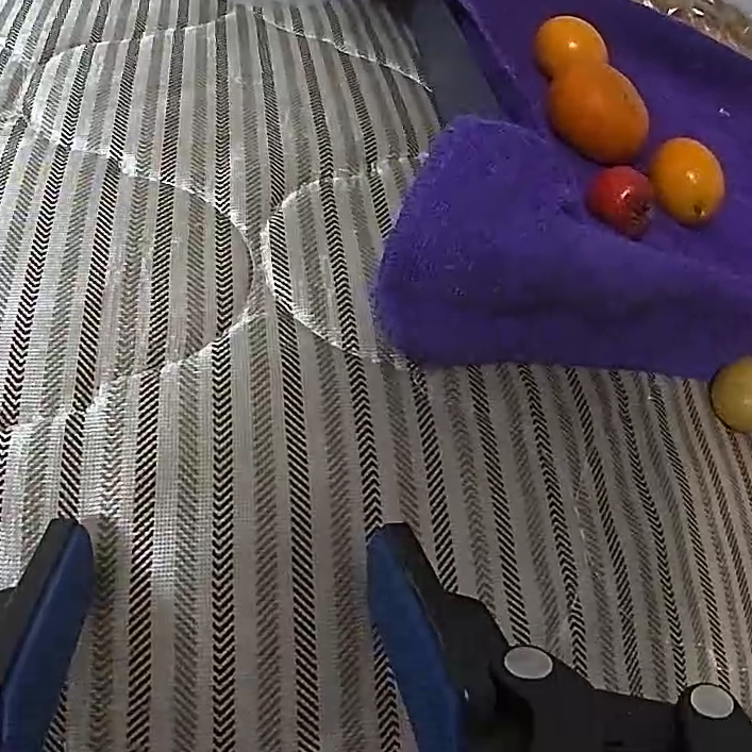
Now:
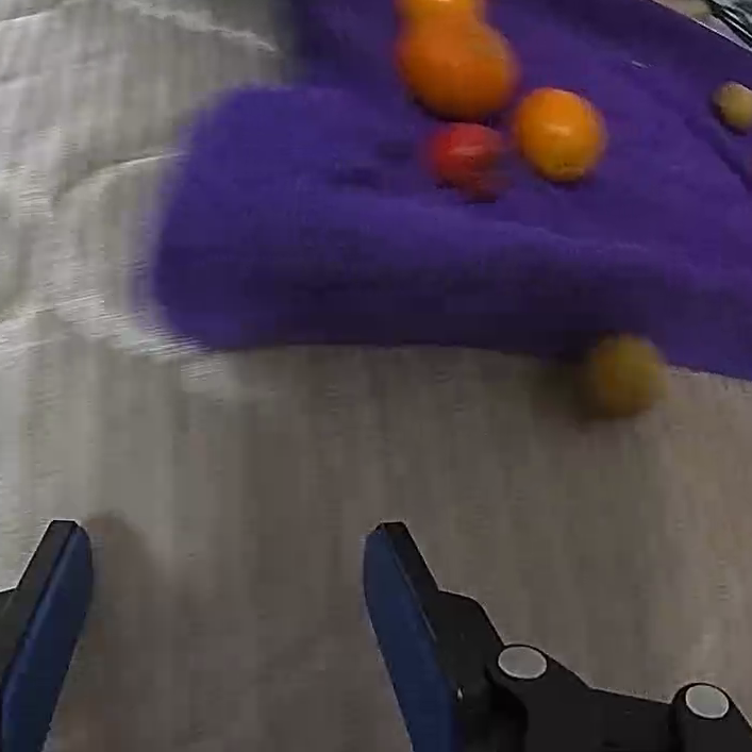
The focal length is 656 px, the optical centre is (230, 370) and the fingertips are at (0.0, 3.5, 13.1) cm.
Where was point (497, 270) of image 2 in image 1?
[674, 299]
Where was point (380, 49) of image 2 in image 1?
[534, 91]
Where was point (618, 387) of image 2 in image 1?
[747, 410]
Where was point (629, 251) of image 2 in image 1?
out of view
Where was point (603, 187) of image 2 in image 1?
[720, 230]
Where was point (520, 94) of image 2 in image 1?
[654, 139]
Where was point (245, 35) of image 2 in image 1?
[394, 66]
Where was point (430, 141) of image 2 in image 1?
[589, 181]
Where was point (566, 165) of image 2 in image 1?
[694, 208]
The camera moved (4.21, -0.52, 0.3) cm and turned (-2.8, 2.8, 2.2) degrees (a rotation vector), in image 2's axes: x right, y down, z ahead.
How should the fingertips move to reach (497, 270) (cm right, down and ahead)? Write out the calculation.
Same point in image 1: (674, 299)
Lens distortion: too large to triangulate
Depth by eye ~ 13.7 cm
Right of the camera ~ 6.0 cm
Down from the camera ~ -2.2 cm
Offset = (right, down, depth) - fingertips = (6.0, -2.2, 13.7) - (0.0, 3.5, 13.1) = (6.0, -5.7, 0.6) cm
Is that point where the fingertips would close? no
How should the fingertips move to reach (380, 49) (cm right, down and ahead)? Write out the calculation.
Same point in image 1: (534, 91)
Lens distortion: too large to triangulate
Depth by eye ~ 21.5 cm
Right of the camera ~ 5.5 cm
Down from the camera ~ -11.7 cm
Offset = (right, down, depth) - fingertips = (5.5, -11.7, 21.5) - (0.0, 3.5, 13.1) = (5.5, -15.2, 8.4) cm
Is that point where the fingertips would close? no
